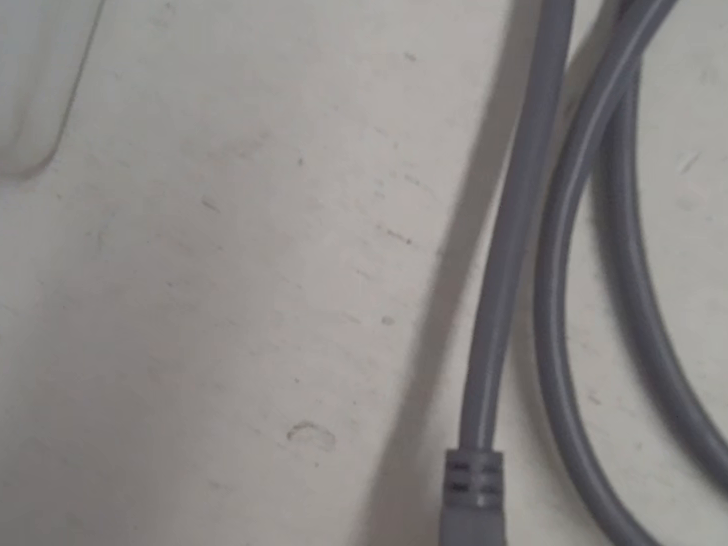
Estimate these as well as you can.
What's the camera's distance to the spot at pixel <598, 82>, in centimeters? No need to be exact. Around 10 centimeters.
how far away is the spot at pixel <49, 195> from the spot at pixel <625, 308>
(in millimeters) Looks like 103 millimeters.
